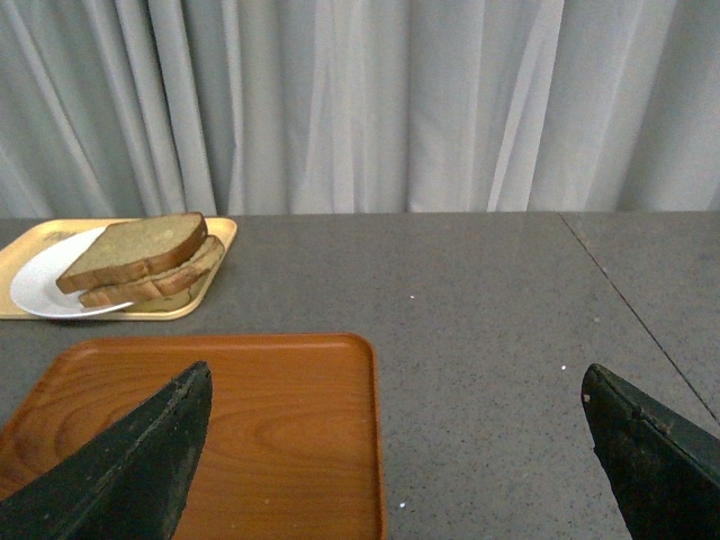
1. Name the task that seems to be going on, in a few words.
Moving sliced bread between trays
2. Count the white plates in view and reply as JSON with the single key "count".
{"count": 1}
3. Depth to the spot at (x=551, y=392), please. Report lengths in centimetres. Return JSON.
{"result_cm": 39.7}
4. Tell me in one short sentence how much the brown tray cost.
The photo can't show what the brown tray cost.
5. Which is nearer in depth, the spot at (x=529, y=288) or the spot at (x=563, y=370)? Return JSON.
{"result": "spot at (x=563, y=370)"}
